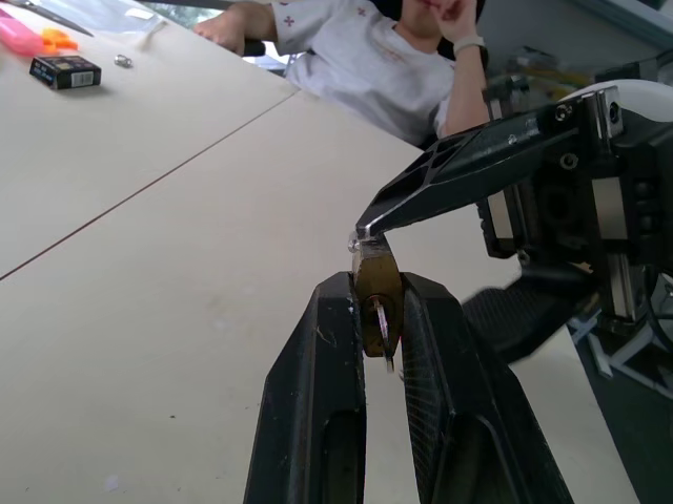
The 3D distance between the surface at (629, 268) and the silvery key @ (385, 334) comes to 8.7 cm.
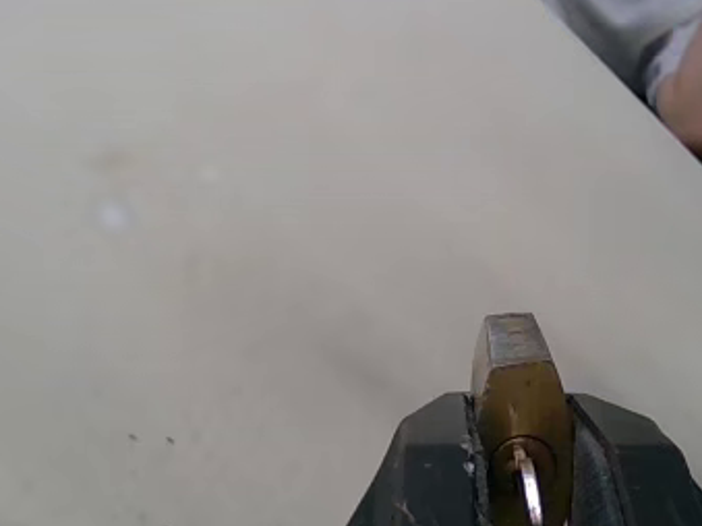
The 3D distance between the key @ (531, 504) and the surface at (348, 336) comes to 11.5 cm.
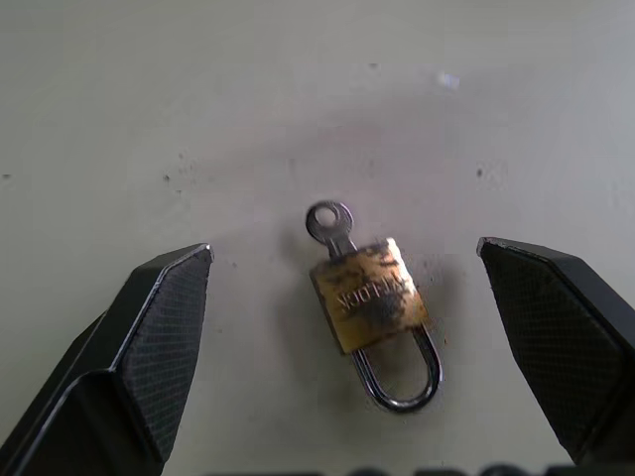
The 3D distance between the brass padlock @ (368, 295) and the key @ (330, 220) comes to 2.6 cm.
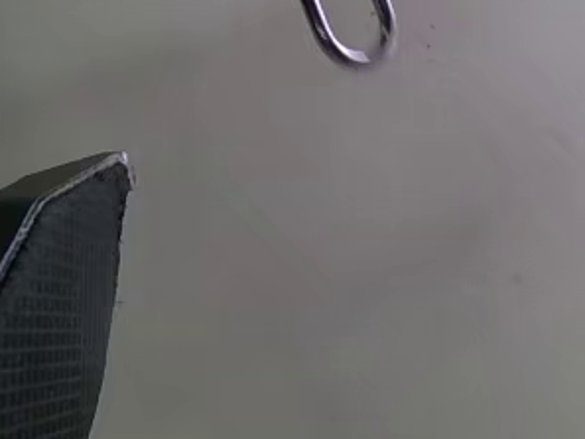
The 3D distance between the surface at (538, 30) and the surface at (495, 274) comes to 8.2 cm.
